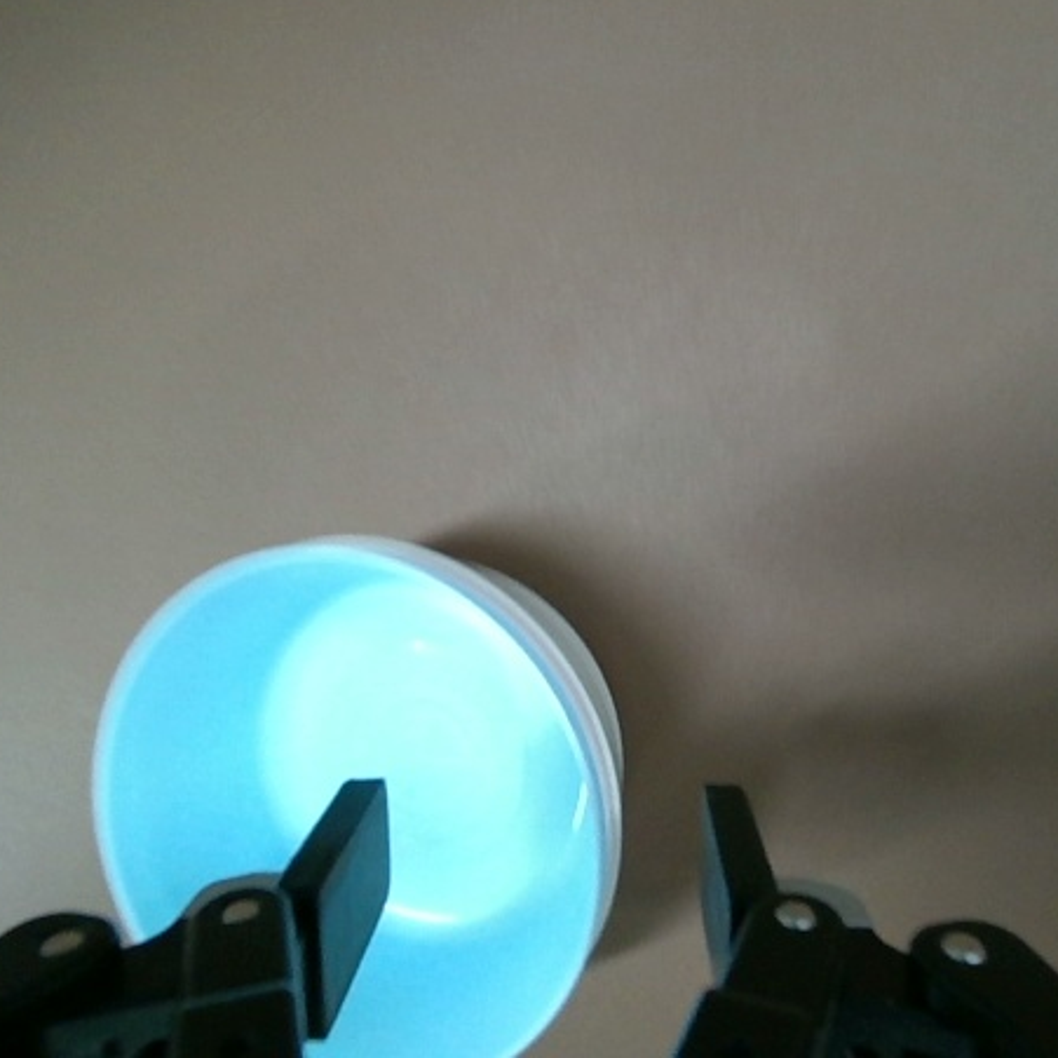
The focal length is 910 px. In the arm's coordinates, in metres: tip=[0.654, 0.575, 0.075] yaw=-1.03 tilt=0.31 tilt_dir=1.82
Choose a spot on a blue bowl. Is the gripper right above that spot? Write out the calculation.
Blue bowl: at (313, 665)
Going straight down, the gripper lands at: (597, 777)
Error right in the image ≈ -0.084 m
Error up in the image ≈ 0.016 m
Image right, in the arm's axes = (cos(yaw), sin(yaw)) = (cos(-1.03), sin(-1.03)) = (0.515, -0.857)
Image up, in the arm's axes = (-sin(yaw), cos(yaw)) = (0.857, 0.515)
Move = error right × image right + error up × image up = -0.084 × (0.515, -0.857) + 0.016 × (0.857, 0.515) = (-0.030, 0.080) m
Goal = tip + move = (0.654, 0.575) + (-0.030, 0.080) = (0.624, 0.655) m
Length of the move = √((-0.030)² + 0.080²) = 0.085 m
Lined up (within 0.02 m)? 0.085 ≥ 0.02, so no
